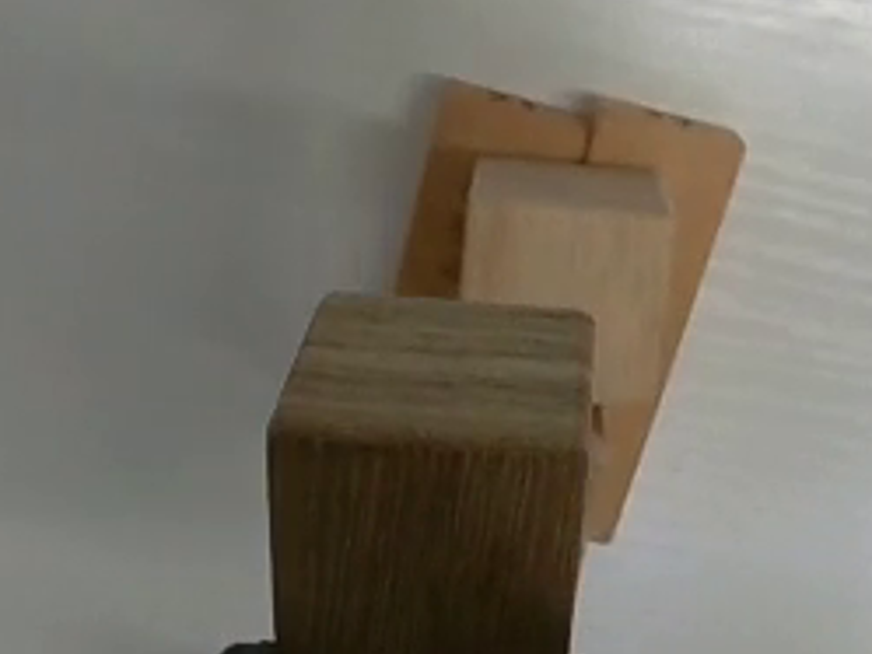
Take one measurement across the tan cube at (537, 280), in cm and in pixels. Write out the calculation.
Physical span ≈ 2.9 cm
Endpoints: (465, 275), (668, 290)
Span in pixels = √((668 − 465)² + (290 − 275)²) = 204 px
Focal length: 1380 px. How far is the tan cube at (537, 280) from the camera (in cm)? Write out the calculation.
Distance = focal length × physical span ÷ span in pixels = 1380 × 2.9 ÷ 204 = 19.6 cm
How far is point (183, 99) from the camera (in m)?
0.23
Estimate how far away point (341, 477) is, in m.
0.13
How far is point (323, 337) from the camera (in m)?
0.14
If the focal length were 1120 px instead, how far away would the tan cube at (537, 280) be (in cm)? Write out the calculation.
Distance = focal length × physical span ÷ span in pixels = 1120 × 2.9 ÷ 204 = 15.9 cm
